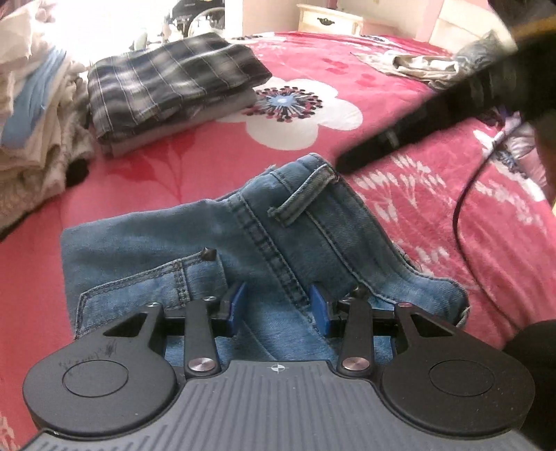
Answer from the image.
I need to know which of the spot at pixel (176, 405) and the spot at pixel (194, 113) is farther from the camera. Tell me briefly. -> My answer is the spot at pixel (194, 113).
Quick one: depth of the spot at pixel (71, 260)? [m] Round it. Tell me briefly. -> Roughly 0.14 m from the viewpoint.
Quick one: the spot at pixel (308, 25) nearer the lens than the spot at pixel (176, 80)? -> no
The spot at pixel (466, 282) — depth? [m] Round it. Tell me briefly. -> The spot at pixel (466, 282) sits about 0.20 m away.
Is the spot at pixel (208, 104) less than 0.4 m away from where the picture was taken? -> yes
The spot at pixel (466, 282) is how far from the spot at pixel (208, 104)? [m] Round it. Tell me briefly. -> approx 0.36 m
